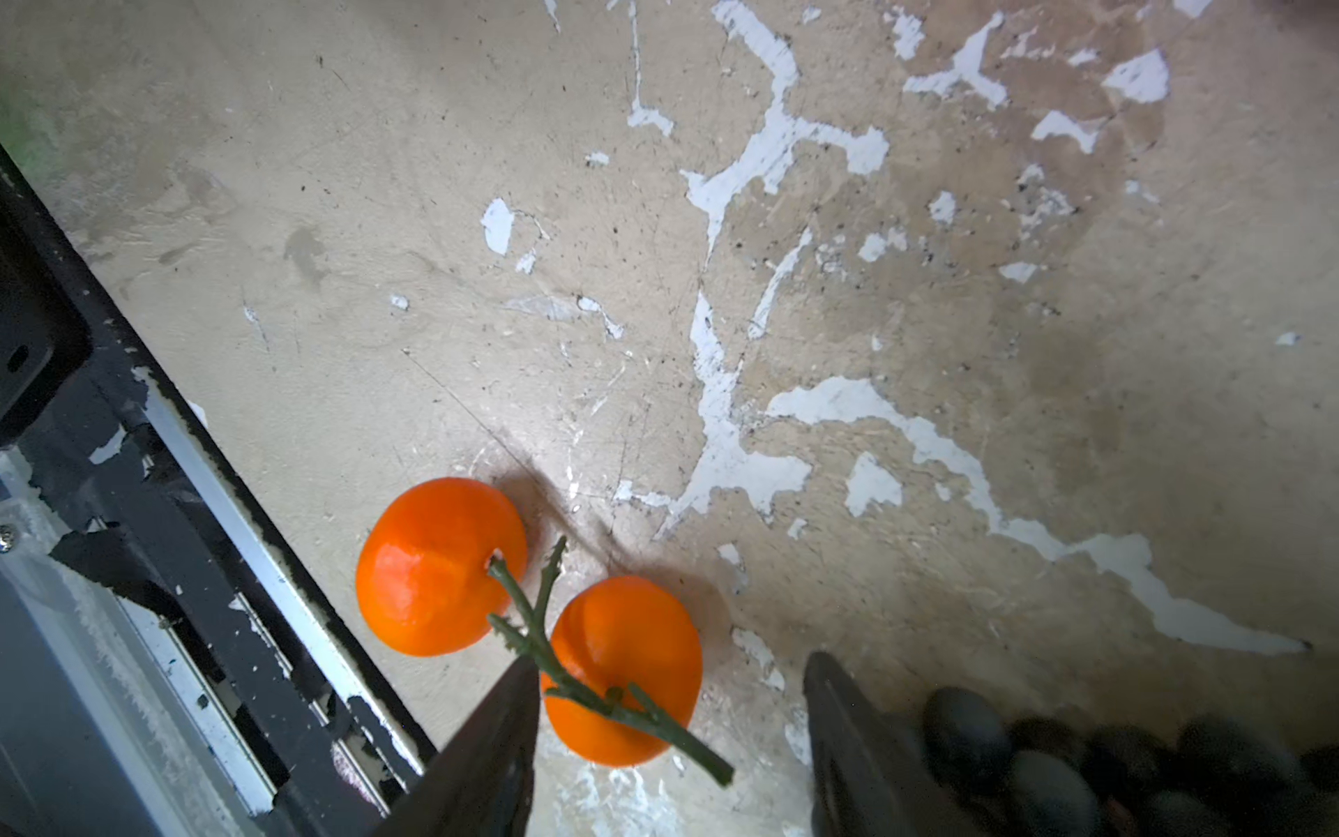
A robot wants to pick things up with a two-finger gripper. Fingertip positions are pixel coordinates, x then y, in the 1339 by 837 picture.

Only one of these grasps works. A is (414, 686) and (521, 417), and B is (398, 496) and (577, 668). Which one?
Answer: A

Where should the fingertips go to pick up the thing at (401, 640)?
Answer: [[436, 445], [509, 667]]

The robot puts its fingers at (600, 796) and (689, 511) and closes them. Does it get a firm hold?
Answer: Yes

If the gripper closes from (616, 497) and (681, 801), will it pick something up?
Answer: Yes

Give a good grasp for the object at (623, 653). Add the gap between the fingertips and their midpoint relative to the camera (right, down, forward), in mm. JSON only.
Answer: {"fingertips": [[572, 787], [704, 515]], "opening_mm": 83, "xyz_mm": [-9, 63, 134]}

